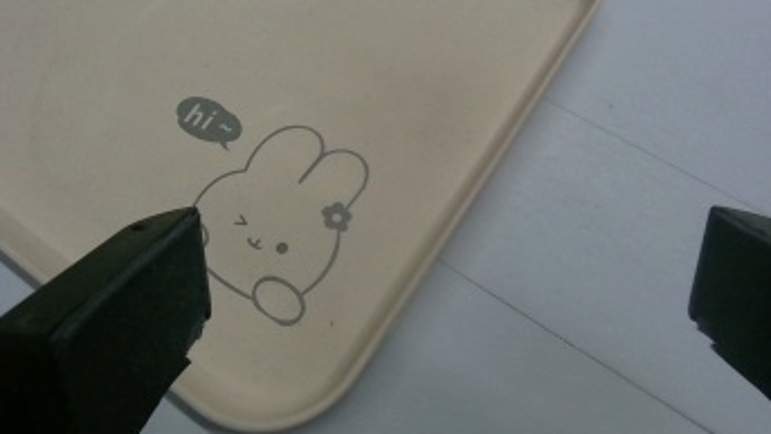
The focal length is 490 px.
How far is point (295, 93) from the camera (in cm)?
21.6
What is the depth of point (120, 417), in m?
0.066
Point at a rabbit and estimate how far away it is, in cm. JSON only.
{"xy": [279, 221], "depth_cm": 19.0}
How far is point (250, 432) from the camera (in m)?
0.157
